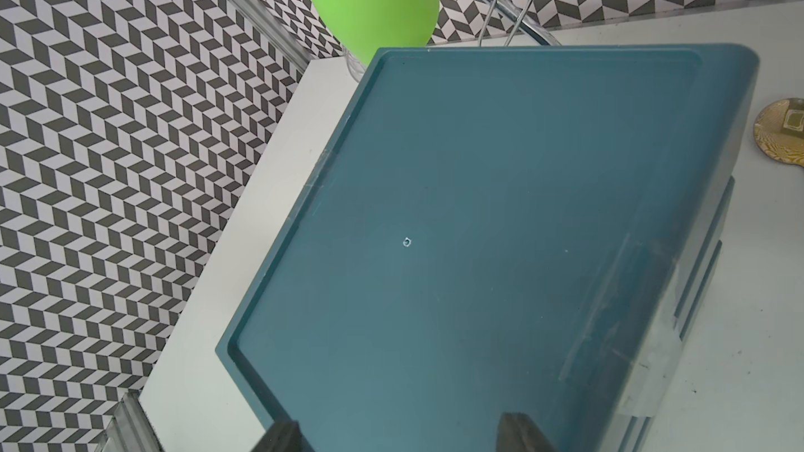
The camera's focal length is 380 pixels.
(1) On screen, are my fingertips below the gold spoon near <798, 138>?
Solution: yes
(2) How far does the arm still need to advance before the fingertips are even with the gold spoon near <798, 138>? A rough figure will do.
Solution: approx. 0.21 m
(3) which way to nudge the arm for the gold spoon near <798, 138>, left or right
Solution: right
